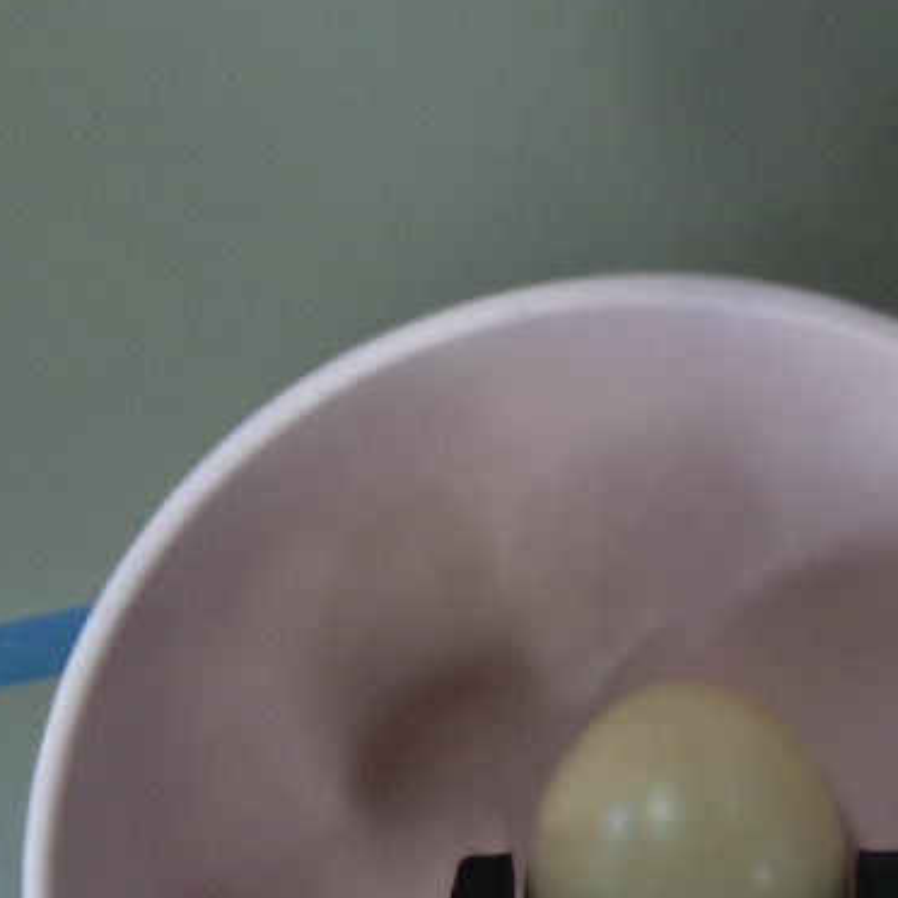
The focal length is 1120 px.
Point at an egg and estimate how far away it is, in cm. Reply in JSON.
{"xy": [689, 843], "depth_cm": 13.5}
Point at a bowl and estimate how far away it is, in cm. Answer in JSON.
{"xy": [558, 498], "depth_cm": 14.9}
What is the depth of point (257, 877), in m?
0.14
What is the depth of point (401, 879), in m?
0.16
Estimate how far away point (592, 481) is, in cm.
14.7
